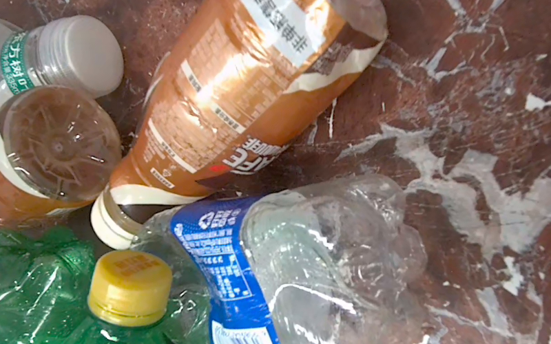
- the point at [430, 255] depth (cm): 17.4
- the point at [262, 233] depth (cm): 15.3
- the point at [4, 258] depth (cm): 23.2
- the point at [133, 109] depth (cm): 27.6
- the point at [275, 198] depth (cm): 15.8
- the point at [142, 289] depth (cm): 18.7
